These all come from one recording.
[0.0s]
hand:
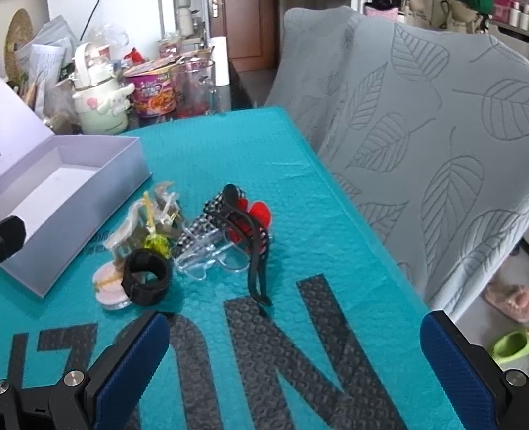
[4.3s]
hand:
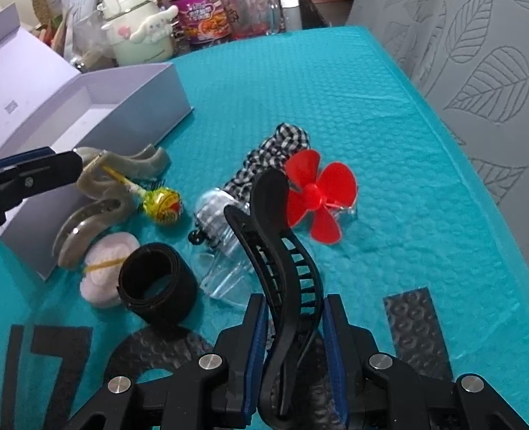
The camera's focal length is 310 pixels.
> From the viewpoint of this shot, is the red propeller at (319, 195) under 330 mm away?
yes
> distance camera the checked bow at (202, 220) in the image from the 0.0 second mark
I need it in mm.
279
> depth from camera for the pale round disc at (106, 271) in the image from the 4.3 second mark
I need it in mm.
173
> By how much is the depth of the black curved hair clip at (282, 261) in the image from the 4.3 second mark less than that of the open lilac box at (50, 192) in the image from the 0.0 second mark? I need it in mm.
274
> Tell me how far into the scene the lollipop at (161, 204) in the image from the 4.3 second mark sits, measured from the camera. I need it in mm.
186
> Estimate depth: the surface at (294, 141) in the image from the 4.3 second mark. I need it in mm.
187
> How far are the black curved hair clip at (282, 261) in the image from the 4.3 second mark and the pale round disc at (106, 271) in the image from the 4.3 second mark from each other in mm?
125
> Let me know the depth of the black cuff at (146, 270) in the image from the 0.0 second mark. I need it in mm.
244
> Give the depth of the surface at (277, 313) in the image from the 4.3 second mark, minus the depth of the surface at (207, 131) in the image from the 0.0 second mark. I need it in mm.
-349
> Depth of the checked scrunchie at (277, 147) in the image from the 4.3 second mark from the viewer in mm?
190
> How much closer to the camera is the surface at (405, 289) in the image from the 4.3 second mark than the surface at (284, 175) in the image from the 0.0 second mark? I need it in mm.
222
